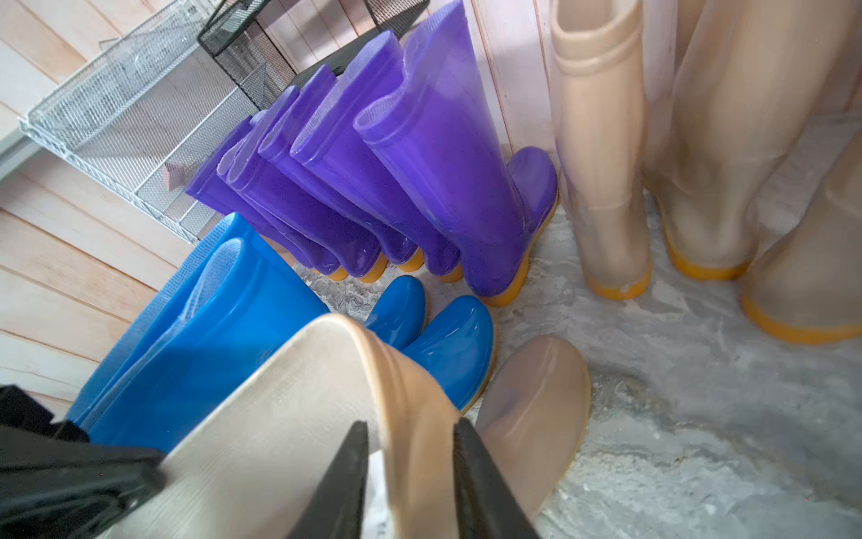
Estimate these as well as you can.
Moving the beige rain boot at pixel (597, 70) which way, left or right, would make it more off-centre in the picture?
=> right
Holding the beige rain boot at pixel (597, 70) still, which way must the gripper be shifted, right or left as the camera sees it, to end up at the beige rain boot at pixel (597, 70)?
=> right
